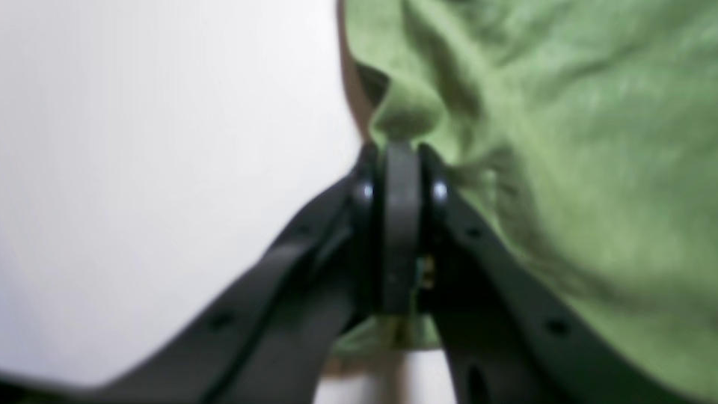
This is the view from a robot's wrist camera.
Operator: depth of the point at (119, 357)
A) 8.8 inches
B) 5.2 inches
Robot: B
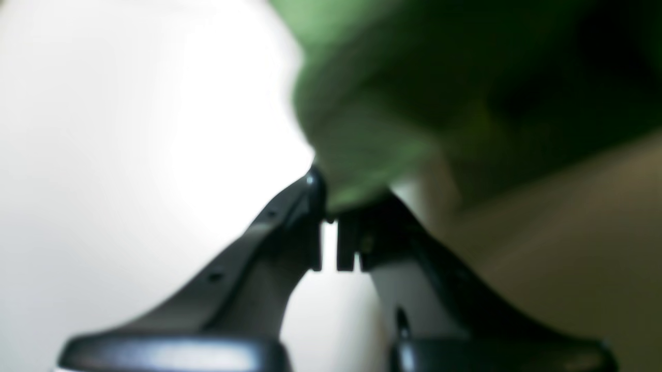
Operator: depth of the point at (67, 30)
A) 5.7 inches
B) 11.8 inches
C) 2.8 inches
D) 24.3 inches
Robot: B
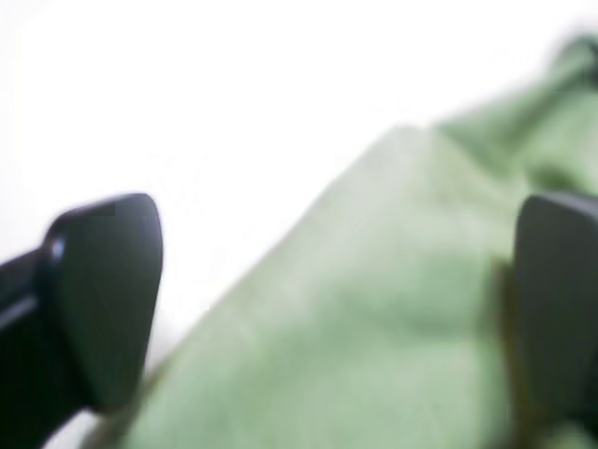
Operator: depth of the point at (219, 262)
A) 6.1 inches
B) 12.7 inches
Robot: A
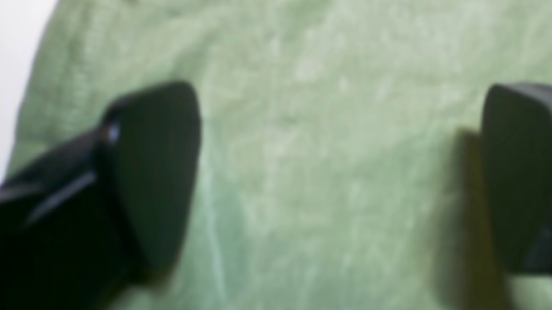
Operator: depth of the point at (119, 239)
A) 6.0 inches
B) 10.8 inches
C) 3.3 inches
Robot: C
